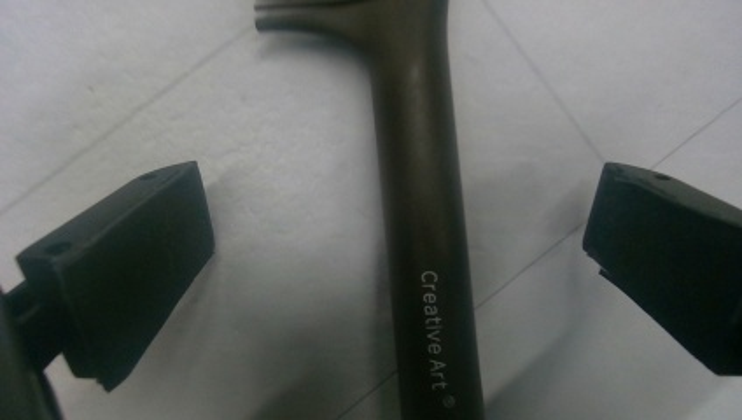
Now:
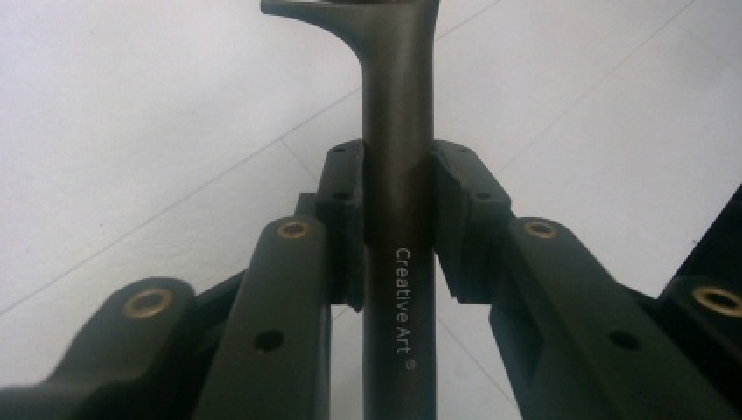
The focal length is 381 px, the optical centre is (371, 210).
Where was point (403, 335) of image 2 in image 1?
moved
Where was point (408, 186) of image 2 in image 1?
moved
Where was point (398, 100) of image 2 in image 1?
moved
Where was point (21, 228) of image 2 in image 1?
out of view
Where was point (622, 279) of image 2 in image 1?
out of view
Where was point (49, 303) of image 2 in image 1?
[28, 232]
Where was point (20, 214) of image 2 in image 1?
out of view
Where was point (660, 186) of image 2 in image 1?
out of view
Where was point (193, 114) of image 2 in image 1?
out of view
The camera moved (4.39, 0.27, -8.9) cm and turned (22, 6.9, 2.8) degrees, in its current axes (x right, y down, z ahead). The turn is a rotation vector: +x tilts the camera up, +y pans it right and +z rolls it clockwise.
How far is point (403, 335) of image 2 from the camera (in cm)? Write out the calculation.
In image 1: it moved, so can't triangulate
Depth ≈ 9.5 cm
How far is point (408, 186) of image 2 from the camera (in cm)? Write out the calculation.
In image 1: it moved, so can't triangulate
Depth ≈ 9.7 cm
